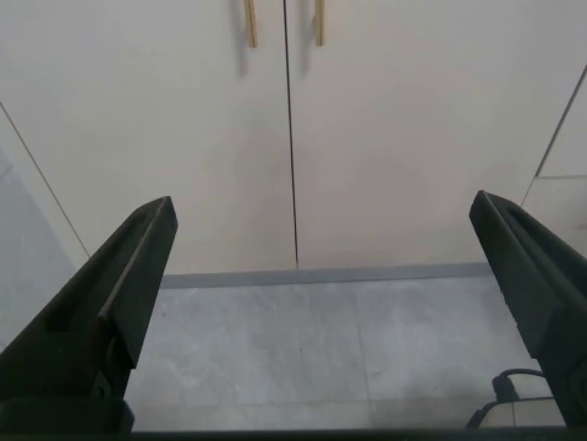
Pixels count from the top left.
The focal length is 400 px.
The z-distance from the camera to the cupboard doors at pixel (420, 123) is 59.9 centimeters.
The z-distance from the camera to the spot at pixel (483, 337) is 83.1 centimeters.
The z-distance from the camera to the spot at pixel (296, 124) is 59.5 centimeters.
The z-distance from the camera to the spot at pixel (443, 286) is 93.3 centimeters.
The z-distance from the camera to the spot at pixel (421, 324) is 86.2 centimeters.
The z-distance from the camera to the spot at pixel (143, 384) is 78.0 centimeters.
